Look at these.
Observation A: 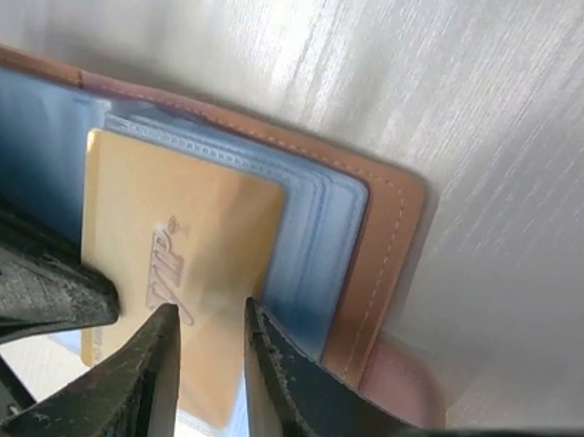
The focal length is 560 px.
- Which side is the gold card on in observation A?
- Left
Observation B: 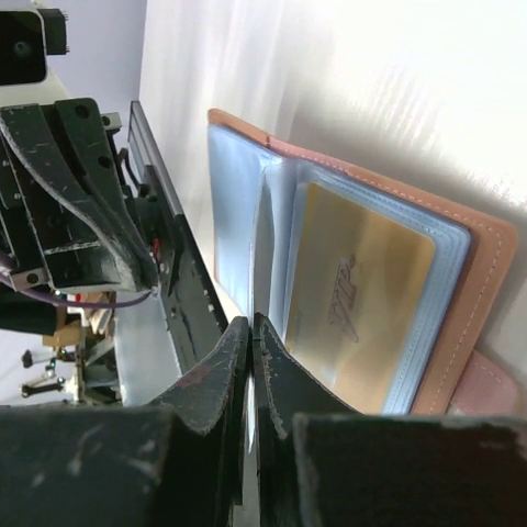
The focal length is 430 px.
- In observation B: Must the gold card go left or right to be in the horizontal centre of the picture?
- Left
